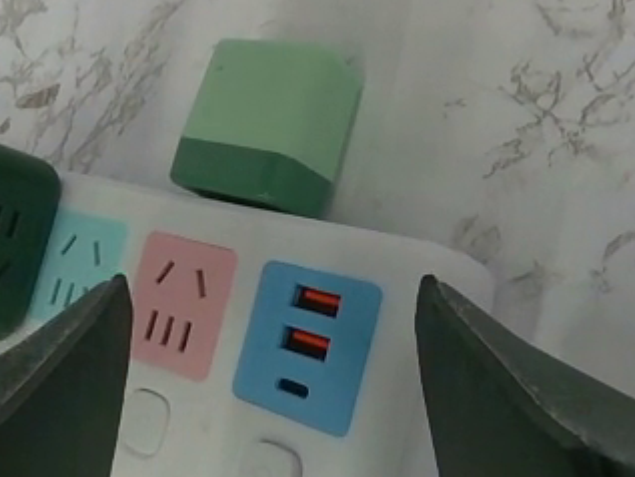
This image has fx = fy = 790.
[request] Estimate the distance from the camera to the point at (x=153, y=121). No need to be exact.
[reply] 27 cm.
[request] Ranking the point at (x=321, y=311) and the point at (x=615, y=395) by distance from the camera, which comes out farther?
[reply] The point at (x=321, y=311).
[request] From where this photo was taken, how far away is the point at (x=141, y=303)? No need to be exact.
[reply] 21 cm.
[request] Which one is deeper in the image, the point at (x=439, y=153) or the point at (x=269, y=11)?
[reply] The point at (x=269, y=11).
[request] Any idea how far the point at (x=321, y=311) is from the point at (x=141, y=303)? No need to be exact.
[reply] 6 cm.
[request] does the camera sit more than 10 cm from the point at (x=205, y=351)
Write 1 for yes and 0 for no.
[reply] 1
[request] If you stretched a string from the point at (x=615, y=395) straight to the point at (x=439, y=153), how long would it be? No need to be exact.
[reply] 12 cm.
